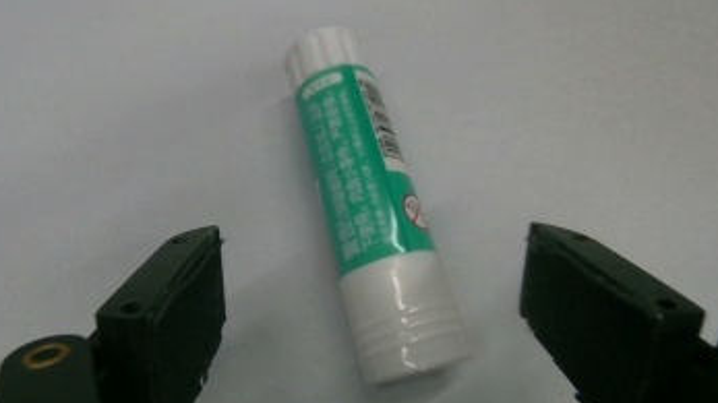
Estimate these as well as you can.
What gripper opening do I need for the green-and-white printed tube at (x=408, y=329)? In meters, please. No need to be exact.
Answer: 0.02
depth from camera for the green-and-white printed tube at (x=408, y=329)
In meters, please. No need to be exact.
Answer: 0.10
